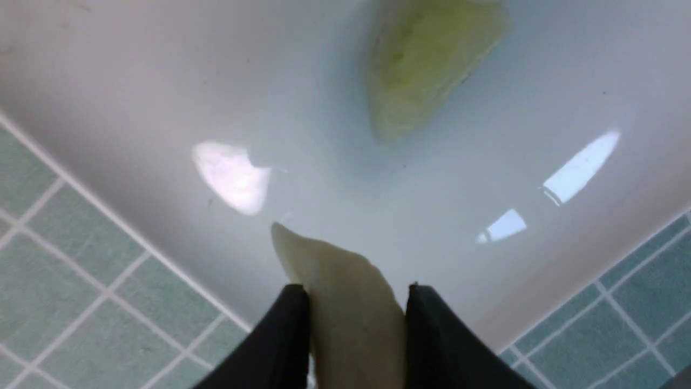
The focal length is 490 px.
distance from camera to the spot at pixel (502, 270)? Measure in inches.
7.8 inches.
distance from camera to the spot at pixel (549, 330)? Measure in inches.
8.8 inches.
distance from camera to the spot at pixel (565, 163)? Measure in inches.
7.4 inches.
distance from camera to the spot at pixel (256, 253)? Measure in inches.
7.2 inches.
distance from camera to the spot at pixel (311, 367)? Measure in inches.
4.4 inches.
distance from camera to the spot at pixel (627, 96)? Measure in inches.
7.1 inches.
